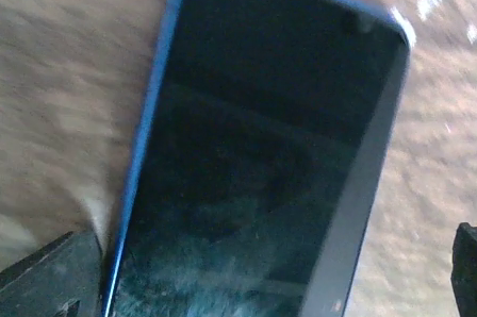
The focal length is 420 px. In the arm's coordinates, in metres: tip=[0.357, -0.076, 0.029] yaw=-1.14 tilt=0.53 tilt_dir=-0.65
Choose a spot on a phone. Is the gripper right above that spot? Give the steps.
Phone: pixel (276, 82)
Going straight down, the gripper lands at: (243, 221)
Error right in the image ~ 0.010 m
Error up in the image ~ 0.037 m
Image right, in the arm's axes = (cos(yaw), sin(yaw)) = (cos(-1.14), sin(-1.14)) = (0.418, -0.909)
Image up, in the arm's axes = (-sin(yaw), cos(yaw)) = (0.909, 0.418)
Move = error right * image right + error up * image up = 0.010 * (0.418, -0.909) + 0.037 * (0.909, 0.418) = (0.038, 0.006) m
New position = tip + move = (0.357, -0.076) + (0.038, 0.006) = (0.395, -0.070) m
Length of the move = sqrt(0.038**2 + 0.006**2) = 0.038 m
Lined up (within 0.02 m)? 0.038 >= 0.02, so no
